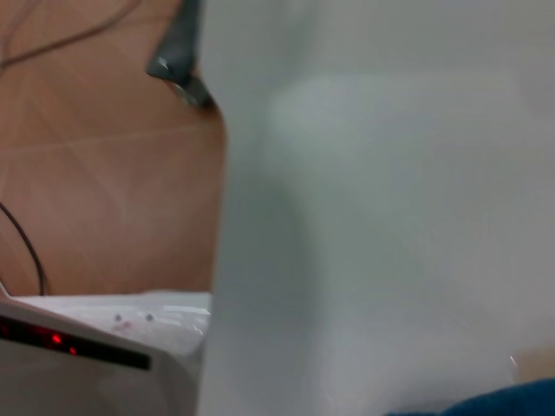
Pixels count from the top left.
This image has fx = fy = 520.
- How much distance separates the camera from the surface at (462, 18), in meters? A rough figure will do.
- 0.26 m.
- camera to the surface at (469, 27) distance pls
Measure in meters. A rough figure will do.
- 0.26 m.
